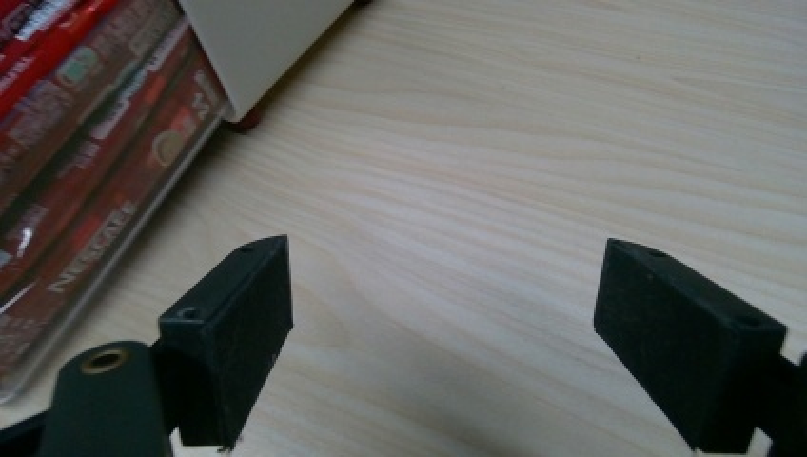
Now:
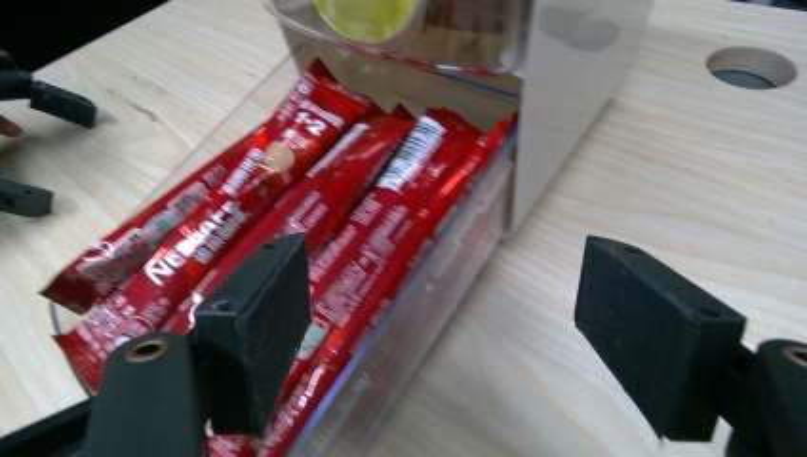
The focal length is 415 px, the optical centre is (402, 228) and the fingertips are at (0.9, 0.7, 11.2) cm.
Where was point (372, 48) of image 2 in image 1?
out of view
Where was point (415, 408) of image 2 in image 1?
[133, 298]
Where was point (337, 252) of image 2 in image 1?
out of view
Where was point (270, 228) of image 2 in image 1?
out of view
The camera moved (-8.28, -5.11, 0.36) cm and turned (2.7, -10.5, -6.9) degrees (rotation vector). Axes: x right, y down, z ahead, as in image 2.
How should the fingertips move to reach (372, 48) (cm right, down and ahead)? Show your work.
Match in image 1: out of view, so can't triangulate
Depth by eye ≈ 15.1 cm
Right of the camera = (x - centre x) * depth / focal length = (372 - 402) * 15.1 / 415 = -1.1 cm
Down from the camera = (y - centre y) * depth / focal length = (48 - 228) * 15.1 / 415 = -6.5 cm
From the fingertips = (right, down, depth) - fingertips = (-1.1, -6.5, 15.1) - (0.9, 0.7, 11.2) = (-2.0, -7.2, 3.9) cm
Would closing now pinch that exact spot? no
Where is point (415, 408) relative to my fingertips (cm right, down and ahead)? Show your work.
Match in image 1: (133, 298)
Lens distortion: small
Without the rotation = (133, 298) rotated by (-2.7, 10.5, 6.9) degrees = (222, 285)
Parallax in x = 222 - 415 = -193 px
Pixels from centre = 222 - 402 = -180 px
Depth = (focal length * move right - pixels from centre * move ahead) / parallax = (415 * (-8.28) - (-180) * 0.36) / (-193) = (-3436.2 - (-64.8)) / (-193) = -3371.4 / (-193) = 17.5 cm
Right of the camera = (x - centre x) * depth / focal length = (415 - 402) * 17.5 / 415 = 0.5 cm
Down from the camera = (y - centre y) * depth / focal length = (408 - 228) * 17.5 / 415 = 7.6 cm
From the fingertips = (right, down, depth) - fingertips = (0.5, 7.6, 17.5) - (0.9, 0.7, 11.2) = (-0.4, 6.9, 6.3) cm
Would closing now pinch that exact spot? no
